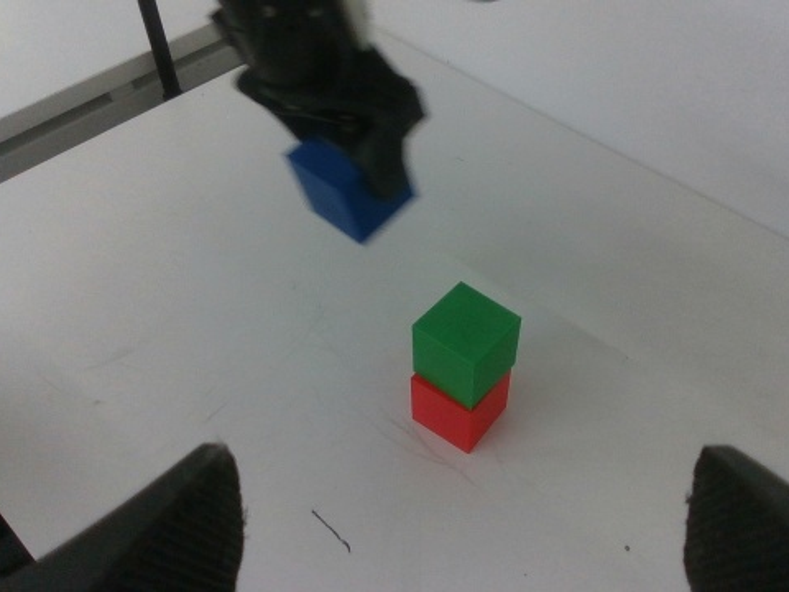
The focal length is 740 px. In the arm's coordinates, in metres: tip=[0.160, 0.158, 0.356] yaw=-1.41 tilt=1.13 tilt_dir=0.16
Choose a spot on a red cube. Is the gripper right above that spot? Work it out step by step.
Red cube: pixel (459, 410)
Spot straight below the gripper: below the image
Gap right in the image ≈ 0.015 m
Gap up in the image ≈ 0.224 m
Image right, in the arm's axes = (cos(yaw), sin(yaw)) = (cos(-1.41), sin(-1.41)) = (0.160, -0.987)
Image up, in the arm's axes = (-sin(yaw), cos(yaw)) = (0.987, 0.160)
Move = gap right · image right + gap up · image up = 0.015 · (0.160, -0.987) + 0.224 · (0.987, 0.160) = (0.223, 0.021) m
New position = tip + move = (0.160, 0.158) + (0.223, 0.021) = (0.383, 0.179) m
Distance to move = √(0.223² + 0.021²) = 0.224 m
Lined up (within 0.02 m)? 0.224 ≥ 0.02, so no
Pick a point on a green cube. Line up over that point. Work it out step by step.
Green cube: pixel (464, 339)
Spot straight below the gripper: below the image
Gap right in the image ≈ 0.015 m
Gap up in the image ≈ 0.239 m
Image right, in the arm's axes = (cos(yaw), sin(yaw)) = (cos(-1.41), sin(-1.41)) = (0.160, -0.987)
Image up, in the arm's axes = (-sin(yaw), cos(yaw)) = (0.987, 0.160)
Move = gap right · image right + gap up · image up = 0.015 · (0.160, -0.987) + 0.239 · (0.987, 0.160) = (0.238, 0.023) m
New position = tip + move = (0.160, 0.158) + (0.238, 0.023) = (0.398, 0.181) m
Distance to move = √(0.238² + 0.023²) = 0.239 m
Already lined up (within 0.02 m)? 0.239 ≥ 0.02, so no
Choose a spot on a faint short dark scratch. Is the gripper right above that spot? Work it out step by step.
Faint short dark scratch: pixel (332, 530)
Spot straight below the gripper: below the image
Gap right in the image ≈ -0.066 m
Gap up in the image ≈ 0.168 m
Image right, in the arm's axes = (cos(yaw), sin(yaw)) = (cos(-1.41), sin(-1.41)) = (0.160, -0.987)
Image up, in the arm's axes = (-sin(yaw), cos(yaw)) = (0.987, 0.160)
Move = gap right · image right + gap up · image up = -0.066 · (0.160, -0.987) + 0.168 · (0.987, 0.160) = (0.155, 0.092) m
New position = tip + move = (0.160, 0.158) + (0.155, 0.092) = (0.315, 0.250) m
Distance to move = √(0.155² + 0.092²) = 0.180 m
Lined up (within 0.02 m)? 0.180 ≥ 0.02, so no
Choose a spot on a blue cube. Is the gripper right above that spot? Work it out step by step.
Blue cube: pixel (347, 186)
Spot straight below the gripper: below the image
Gap right in the image ≈ -0.051 m
Gap up in the image ≈ 0.258 m
Image right, in the arm's axes = (cos(yaw), sin(yaw)) = (cos(-1.41), sin(-1.41)) = (0.160, -0.987)
Image up, in the arm's axes = (-sin(yaw), cos(yaw)) = (0.987, 0.160)
Move = gap right · image right + gap up · image up = -0.051 · (0.160, -0.987) + 0.258 · (0.987, 0.160) = (0.246, 0.092) m
New position = tip + move = (0.160, 0.158) + (0.246, 0.092) = (0.406, 0.250) m
Distance to move = √(0.246² + 0.092²) = 0.263 m
Lined up (within 0.02 m)? 0.263 ≥ 0.02, so no
